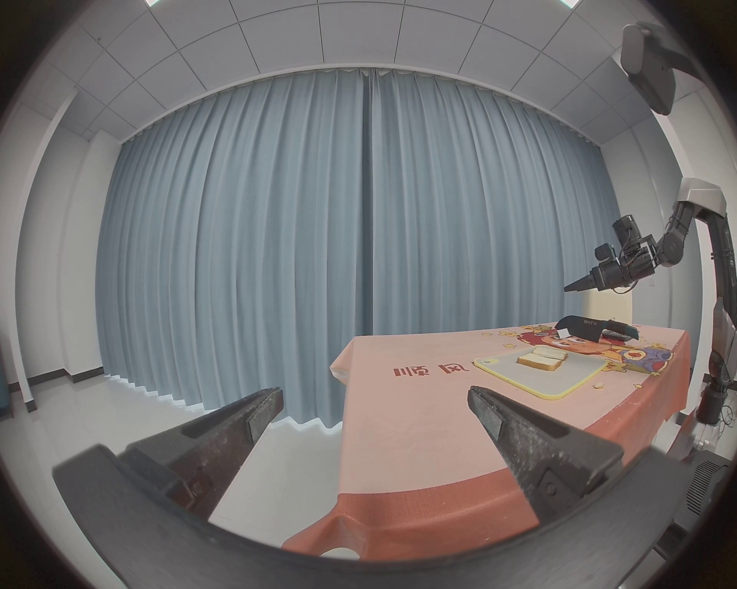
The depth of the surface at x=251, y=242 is 113cm.
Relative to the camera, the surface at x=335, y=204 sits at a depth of 113cm.
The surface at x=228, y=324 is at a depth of 112cm.
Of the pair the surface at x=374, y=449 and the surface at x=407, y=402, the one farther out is the surface at x=407, y=402.
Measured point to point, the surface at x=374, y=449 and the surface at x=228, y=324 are 131cm apart.
